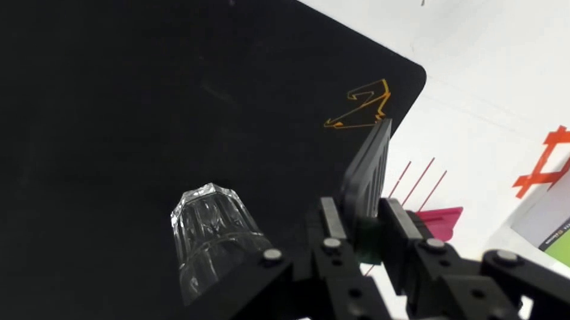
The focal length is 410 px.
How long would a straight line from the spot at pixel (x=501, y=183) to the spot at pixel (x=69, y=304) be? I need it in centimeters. around 51.0 cm
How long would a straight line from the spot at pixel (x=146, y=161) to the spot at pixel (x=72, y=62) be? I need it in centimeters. around 8.6 cm
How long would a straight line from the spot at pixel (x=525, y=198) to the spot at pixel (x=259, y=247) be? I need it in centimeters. around 46.3 cm
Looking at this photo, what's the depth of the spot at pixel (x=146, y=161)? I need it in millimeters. around 306 mm
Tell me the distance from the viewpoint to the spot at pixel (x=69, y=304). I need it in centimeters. around 35.2 cm
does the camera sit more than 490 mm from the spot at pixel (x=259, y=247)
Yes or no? no
